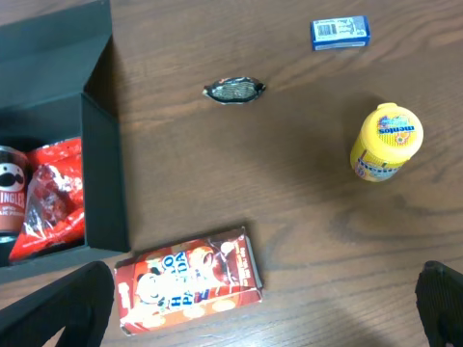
What is the lateral distance, with direction, from the gripper tips to the can at pixel 389,141, in centimetres? Number only. Positive means right.
=> 11.6
How much farther forward along the gripper's pointing direction is the can at pixel 389,141 than the fingertips, in centimetres? Number only.
=> 20.7
